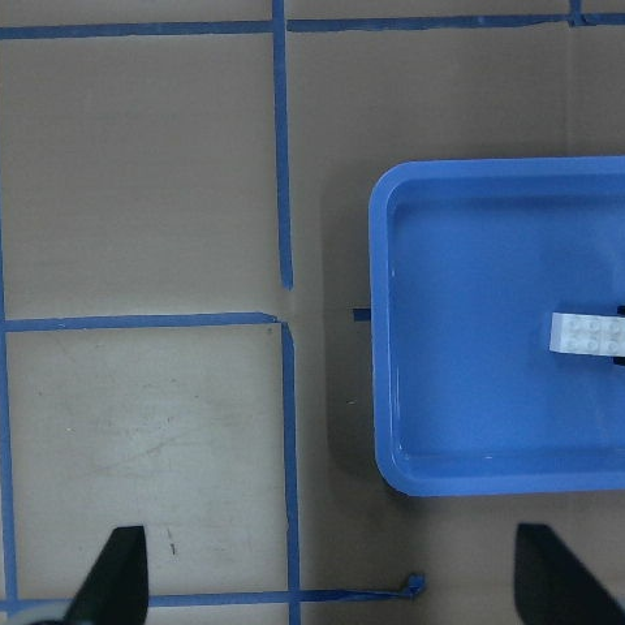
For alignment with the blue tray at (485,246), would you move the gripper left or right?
right

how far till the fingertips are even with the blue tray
36 centimetres

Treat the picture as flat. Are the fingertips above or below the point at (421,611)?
above

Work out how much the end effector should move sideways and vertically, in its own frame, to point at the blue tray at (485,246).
right: 15 centimetres; up: 7 centimetres

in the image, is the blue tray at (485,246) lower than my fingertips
no

